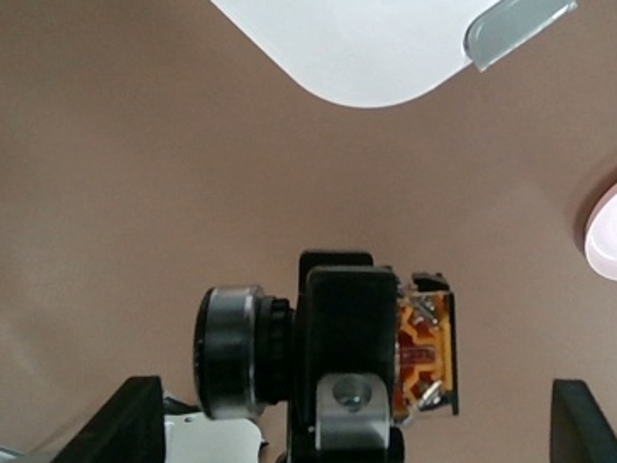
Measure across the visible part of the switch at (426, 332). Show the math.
Actual size ≈ 4.0 cm
Edge pixels: (426, 275), (426, 409)
Apparent size = 409 − 275 = 134 px
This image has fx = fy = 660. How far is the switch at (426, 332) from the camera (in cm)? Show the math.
Distance from the camera = focal length × actual size ÷ apparent size = 660 × 4.0 ÷ 134 = 19.7 cm
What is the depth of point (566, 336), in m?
0.858
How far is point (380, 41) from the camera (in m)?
0.356
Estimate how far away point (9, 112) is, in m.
0.506
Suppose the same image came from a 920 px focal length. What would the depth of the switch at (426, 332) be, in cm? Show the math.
Distance from the camera = focal length × actual size ÷ apparent size = 920 × 4.0 ÷ 134 = 27.5 cm
